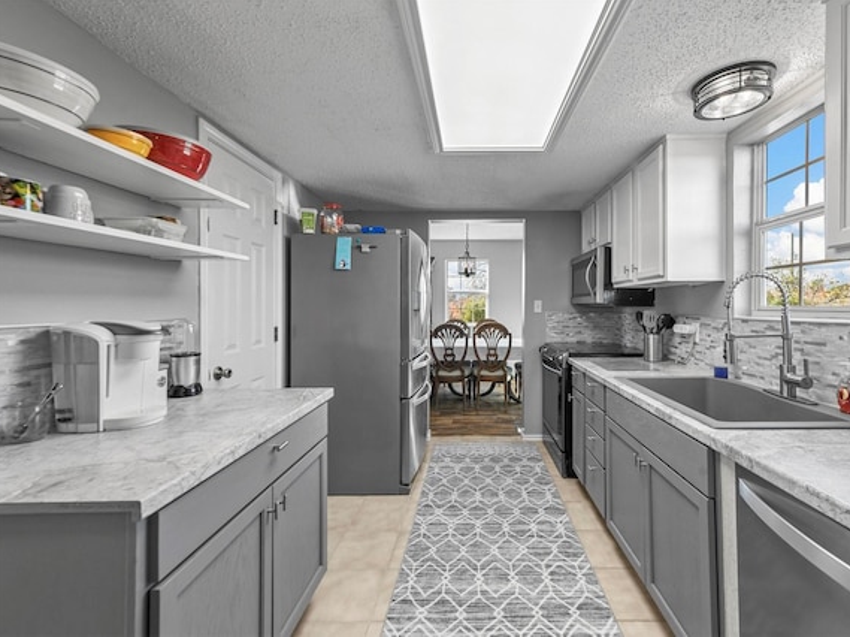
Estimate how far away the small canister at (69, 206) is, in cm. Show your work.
Edges: (43, 198), (92, 208)
Actual span ≈ 13.0 cm
Span in the image = sqrt((92 - 43)^2 + (208 - 198)^2) = 50 px
Focal length ≈ 420 px
Distance = focal length * actual span / span in the image = 420 * 13.0 / 50 = 109.2 cm
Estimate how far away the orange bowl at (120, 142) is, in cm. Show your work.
Edges: (89, 126), (150, 152)
Actual span ≈ 19.4 cm
Span in the image = sqrt((150 - 89)^2 + (152 - 126)^2) = 66 px
Distance = focal length * actual span / span in the image = 420 * 19.4 / 66 = 123.5 cm
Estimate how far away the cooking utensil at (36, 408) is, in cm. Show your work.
Edges: (60, 382), (15, 439)
Actual span ≈ 18.5 cm
Span in the image = sqrt((60 - 15)^2 + (439 - 382)^2) = 73 px
Distance = focal length * actual span / span in the image = 420 * 18.5 / 73 = 106.4 cm
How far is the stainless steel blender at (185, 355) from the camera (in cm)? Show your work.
Edges: (184, 320), (186, 397)
Actual span ≈ 29.9 cm
Span in the image = sqrt((186 - 184)^2 + (397 - 320)^2) = 77 px
Distance = focal length * actual span / span in the image = 420 * 29.9 / 77 = 163.1 cm
